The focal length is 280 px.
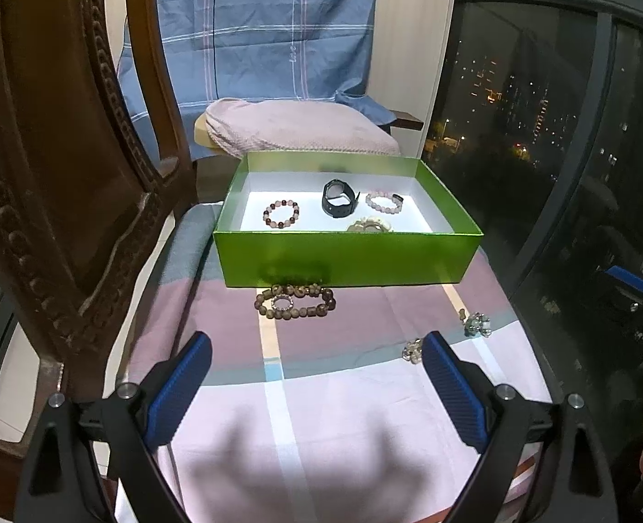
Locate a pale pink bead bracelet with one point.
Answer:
(383, 202)

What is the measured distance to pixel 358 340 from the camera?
0.25 metres

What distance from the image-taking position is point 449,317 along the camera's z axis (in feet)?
0.90

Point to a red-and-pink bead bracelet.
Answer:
(282, 213)

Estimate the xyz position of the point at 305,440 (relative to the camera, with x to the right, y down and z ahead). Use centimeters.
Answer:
(-1.1, 13.2, 17.7)

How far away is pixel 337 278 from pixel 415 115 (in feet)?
3.63

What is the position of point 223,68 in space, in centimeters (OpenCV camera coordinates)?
(-33.5, -66.1, 75.7)

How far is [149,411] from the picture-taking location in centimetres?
6.0

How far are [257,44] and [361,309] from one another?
0.96m

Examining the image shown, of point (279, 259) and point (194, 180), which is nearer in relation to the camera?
point (279, 259)

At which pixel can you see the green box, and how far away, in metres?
[346,257], 0.264 metres

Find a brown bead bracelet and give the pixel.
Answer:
(294, 302)

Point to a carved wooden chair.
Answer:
(41,185)

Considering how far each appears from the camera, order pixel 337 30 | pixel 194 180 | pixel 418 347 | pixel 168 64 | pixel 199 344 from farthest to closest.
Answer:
pixel 337 30
pixel 168 64
pixel 194 180
pixel 418 347
pixel 199 344

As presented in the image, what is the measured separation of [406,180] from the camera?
16.74 inches

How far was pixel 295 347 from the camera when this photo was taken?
9.34 inches

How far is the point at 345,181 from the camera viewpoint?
1.389 ft

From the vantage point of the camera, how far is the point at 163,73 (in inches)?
9.12

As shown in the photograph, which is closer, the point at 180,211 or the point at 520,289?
the point at 180,211

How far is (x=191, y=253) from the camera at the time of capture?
28.0cm

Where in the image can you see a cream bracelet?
(370, 226)

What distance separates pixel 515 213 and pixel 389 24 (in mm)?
847

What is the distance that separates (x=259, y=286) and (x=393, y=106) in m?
1.08
